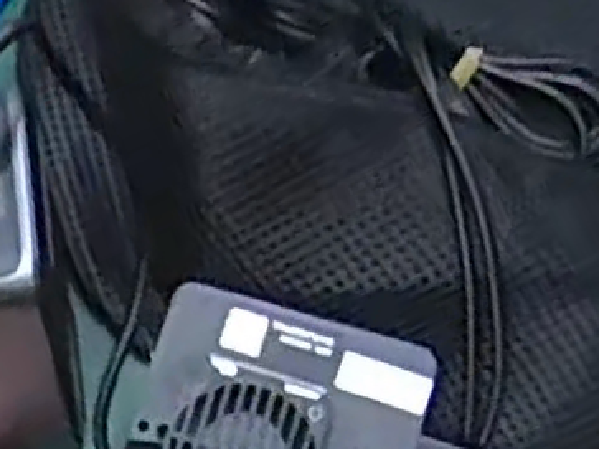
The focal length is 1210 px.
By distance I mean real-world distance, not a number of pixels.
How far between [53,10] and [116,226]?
80 mm

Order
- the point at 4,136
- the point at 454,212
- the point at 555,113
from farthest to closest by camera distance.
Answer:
the point at 555,113 > the point at 454,212 > the point at 4,136

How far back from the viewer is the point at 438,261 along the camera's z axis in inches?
14.26

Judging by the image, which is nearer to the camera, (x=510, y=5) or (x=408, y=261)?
(x=408, y=261)

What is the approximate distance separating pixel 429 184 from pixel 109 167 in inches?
4.12

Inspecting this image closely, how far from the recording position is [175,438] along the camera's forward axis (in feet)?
1.039

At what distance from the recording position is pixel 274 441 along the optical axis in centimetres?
31.7

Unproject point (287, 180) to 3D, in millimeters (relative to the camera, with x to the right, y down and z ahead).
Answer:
(-4, -13, 366)

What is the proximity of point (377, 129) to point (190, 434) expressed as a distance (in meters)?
0.108

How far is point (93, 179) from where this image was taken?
0.394 m

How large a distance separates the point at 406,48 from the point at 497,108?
60 mm

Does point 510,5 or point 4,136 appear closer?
point 4,136

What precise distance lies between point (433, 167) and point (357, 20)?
6.2cm

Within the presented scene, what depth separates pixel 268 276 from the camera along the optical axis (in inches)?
14.46

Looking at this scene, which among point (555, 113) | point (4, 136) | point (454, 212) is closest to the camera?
point (4, 136)

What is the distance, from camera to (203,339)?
33.7 centimetres

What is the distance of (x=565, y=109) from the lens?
1.371ft

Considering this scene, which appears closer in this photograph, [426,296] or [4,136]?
[4,136]

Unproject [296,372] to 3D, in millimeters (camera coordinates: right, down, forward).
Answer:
(-1, 41, 336)

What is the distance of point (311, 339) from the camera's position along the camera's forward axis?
33.9 centimetres

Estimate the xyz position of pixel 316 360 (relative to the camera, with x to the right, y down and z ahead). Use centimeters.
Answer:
(0.5, 3.8, 33.7)

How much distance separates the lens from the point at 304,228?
367 millimetres
